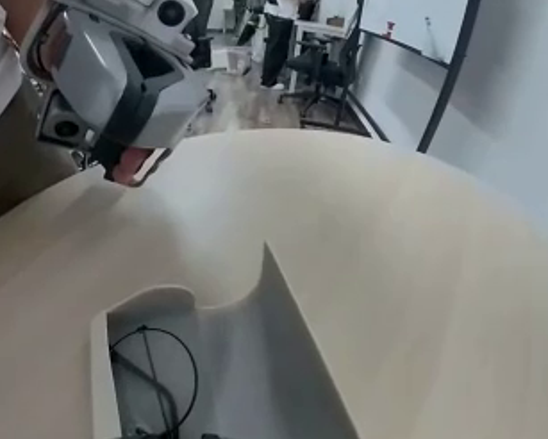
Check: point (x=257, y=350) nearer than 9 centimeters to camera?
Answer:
No.
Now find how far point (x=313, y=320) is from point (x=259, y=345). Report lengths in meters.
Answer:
About 0.037 meters, straight-line.
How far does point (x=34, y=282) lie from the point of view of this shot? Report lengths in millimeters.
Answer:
About 141 millimeters.
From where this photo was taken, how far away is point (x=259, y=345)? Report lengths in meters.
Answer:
0.147 meters or so.
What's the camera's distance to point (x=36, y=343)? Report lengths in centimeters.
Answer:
It's 10.9 centimeters away.
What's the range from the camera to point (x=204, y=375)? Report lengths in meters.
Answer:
It's roughly 0.127 meters from the lens.
